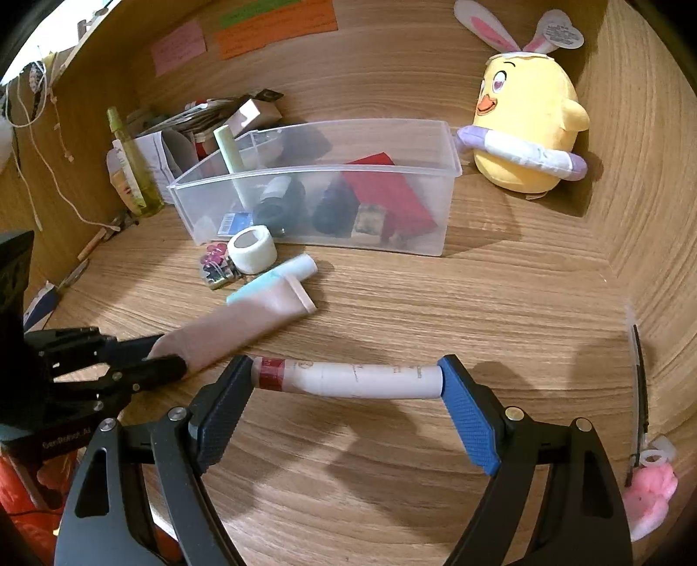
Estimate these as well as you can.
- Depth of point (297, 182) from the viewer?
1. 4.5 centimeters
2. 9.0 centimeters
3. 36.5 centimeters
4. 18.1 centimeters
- 4
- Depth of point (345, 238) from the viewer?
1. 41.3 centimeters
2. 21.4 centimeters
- 2
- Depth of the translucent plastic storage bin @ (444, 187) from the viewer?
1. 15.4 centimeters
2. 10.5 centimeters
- 1
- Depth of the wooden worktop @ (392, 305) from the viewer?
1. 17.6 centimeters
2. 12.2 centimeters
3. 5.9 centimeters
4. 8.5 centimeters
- 1
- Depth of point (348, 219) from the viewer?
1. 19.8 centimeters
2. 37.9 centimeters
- 1
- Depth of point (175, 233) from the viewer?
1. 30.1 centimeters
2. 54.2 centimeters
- 1
